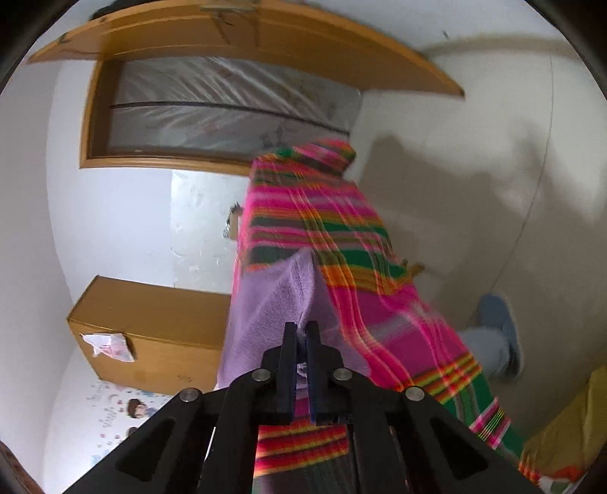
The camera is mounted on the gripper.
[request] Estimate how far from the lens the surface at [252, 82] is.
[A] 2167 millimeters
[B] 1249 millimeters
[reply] [B]
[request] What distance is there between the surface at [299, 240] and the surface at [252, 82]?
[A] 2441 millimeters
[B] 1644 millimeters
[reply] [B]
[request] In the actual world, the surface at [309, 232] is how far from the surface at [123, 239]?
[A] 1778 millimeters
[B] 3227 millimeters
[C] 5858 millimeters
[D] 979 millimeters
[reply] [A]
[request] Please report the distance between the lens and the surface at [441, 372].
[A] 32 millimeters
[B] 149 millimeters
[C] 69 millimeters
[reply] [B]
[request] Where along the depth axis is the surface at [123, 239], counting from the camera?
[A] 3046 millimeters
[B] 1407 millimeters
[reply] [B]
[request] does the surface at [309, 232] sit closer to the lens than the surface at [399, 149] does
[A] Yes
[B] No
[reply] [A]
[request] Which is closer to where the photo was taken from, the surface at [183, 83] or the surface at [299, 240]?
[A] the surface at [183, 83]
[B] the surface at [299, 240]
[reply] [B]
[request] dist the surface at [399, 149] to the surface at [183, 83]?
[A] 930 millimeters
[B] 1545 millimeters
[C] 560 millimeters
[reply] [B]
